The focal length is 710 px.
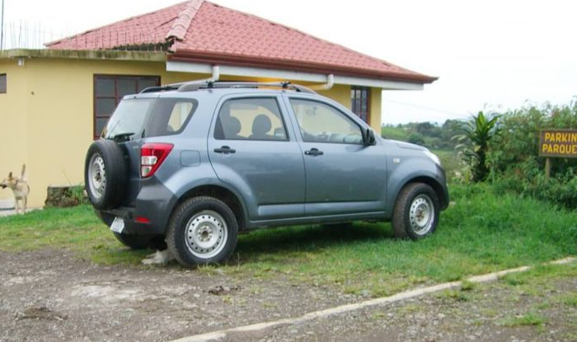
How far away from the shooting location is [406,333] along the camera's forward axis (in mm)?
5093

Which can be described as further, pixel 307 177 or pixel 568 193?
pixel 568 193

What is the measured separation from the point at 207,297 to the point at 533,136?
6532 mm

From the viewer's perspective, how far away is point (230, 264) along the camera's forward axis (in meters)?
7.35

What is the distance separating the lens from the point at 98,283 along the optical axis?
6.63 meters

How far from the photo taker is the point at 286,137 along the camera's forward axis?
7.77 metres

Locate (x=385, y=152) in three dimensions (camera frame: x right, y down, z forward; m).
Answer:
(1.16, -0.23, 8.45)

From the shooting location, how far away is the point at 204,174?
702cm

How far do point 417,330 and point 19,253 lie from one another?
5.03 metres

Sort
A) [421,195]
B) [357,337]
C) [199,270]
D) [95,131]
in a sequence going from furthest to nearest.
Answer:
[95,131]
[421,195]
[199,270]
[357,337]

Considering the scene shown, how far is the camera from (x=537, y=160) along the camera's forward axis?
1059cm

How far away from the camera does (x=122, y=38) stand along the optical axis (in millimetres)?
14672

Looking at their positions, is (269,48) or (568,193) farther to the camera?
(269,48)

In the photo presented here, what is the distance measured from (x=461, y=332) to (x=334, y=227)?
455cm

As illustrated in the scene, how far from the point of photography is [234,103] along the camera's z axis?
7.57 metres

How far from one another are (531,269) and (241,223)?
295 centimetres

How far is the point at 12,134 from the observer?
12.4 meters

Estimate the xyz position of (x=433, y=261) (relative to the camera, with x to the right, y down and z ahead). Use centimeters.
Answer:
(149, 93, 734)

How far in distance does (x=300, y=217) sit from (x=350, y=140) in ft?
3.83

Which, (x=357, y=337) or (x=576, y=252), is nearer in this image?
(x=357, y=337)

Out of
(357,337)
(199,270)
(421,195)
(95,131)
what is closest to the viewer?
(357,337)

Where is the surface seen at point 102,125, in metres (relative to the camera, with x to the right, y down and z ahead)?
(-3.38, -0.82, 12.76)

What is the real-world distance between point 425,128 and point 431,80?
6.97 m
